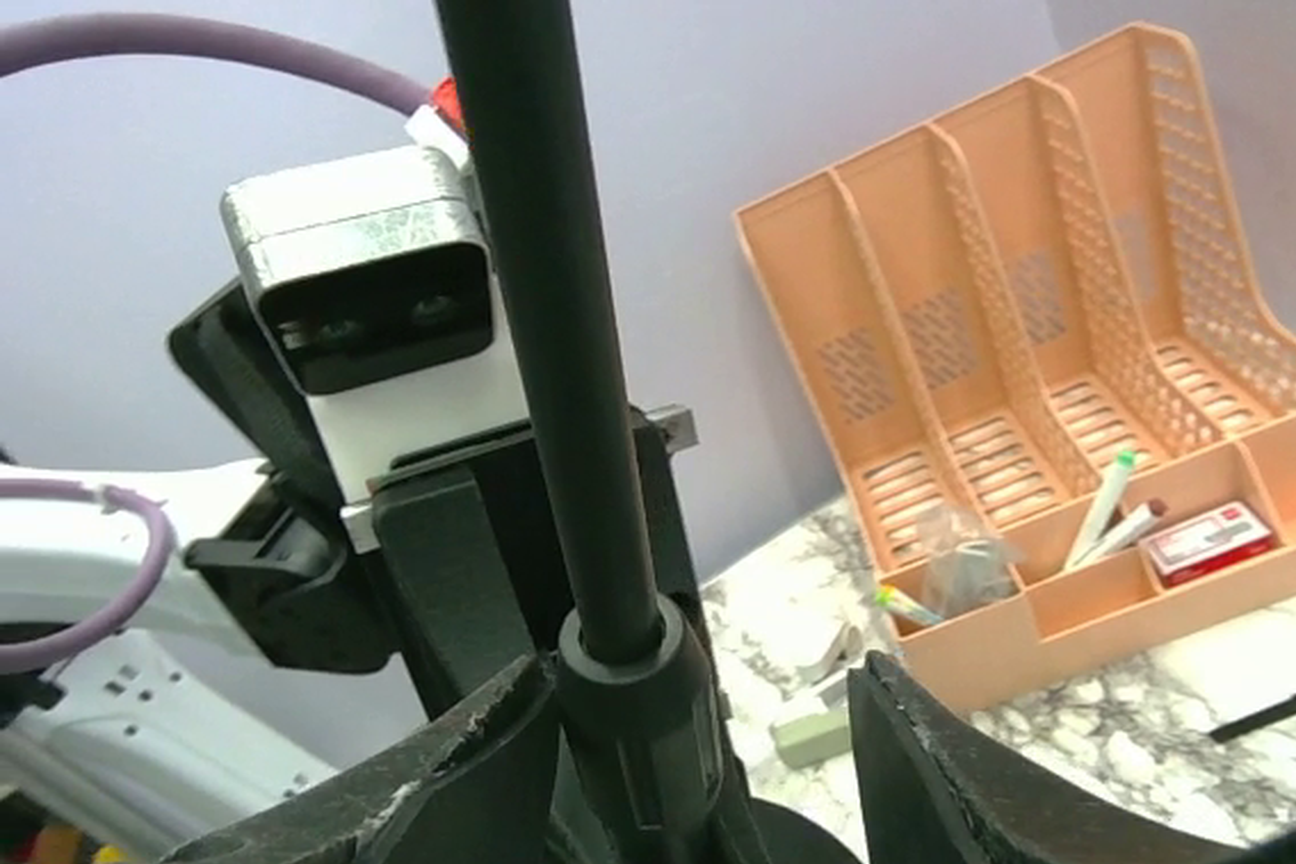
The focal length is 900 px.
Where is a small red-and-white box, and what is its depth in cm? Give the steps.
Pixel: (1203, 545)
Edges: (1152, 566), (1260, 521)
Size in the image = √((1260 - 1152)² + (566 - 521)²) = 117 px
Real size ≈ 7.2 cm
Distance = focal length × real size / size in the image = 900 × 7.2 / 117 = 55.4 cm
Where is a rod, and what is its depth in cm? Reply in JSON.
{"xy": [509, 46], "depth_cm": 7.6}
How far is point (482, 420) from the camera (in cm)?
19.5
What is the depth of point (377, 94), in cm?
18.5
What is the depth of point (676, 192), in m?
0.719
